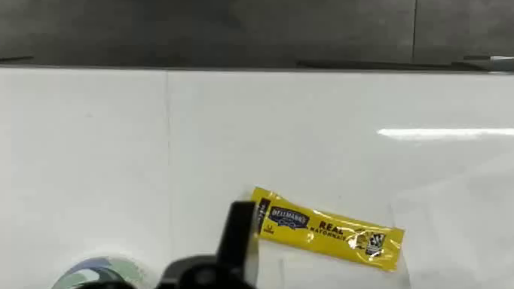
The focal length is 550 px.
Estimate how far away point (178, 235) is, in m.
0.333
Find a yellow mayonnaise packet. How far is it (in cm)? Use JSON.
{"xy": [332, 235], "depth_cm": 35.2}
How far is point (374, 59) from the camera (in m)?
1.233
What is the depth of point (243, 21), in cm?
116.0
